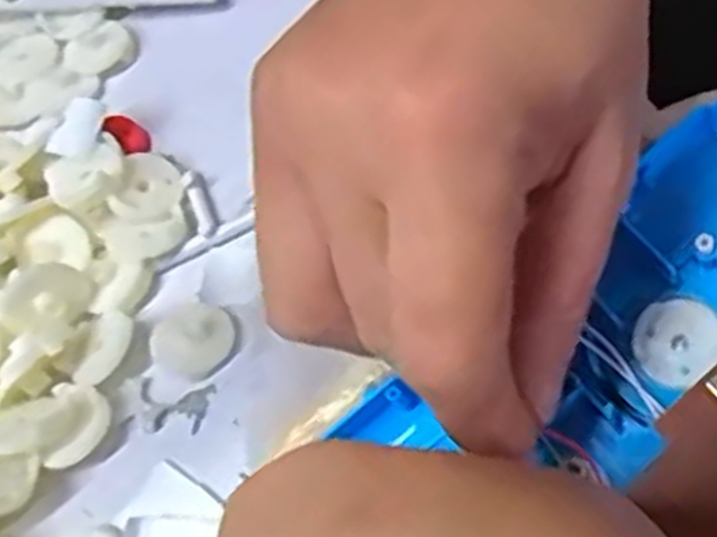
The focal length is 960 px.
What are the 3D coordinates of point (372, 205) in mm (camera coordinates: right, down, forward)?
(4, -11, 177)

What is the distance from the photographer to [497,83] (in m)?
0.168

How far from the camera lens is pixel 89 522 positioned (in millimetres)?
305

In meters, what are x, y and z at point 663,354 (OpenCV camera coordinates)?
(0.077, 0.022, 0.235)

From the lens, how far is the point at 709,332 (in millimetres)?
233

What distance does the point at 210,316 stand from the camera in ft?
1.034

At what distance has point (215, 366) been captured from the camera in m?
0.311

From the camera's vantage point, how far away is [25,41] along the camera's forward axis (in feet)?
1.256

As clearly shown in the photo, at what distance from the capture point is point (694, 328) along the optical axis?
0.234 m

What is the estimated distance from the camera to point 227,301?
0.319 m

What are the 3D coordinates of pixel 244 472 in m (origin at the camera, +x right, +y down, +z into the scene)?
(-0.028, 0.057, 0.296)

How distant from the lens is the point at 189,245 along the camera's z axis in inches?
12.86
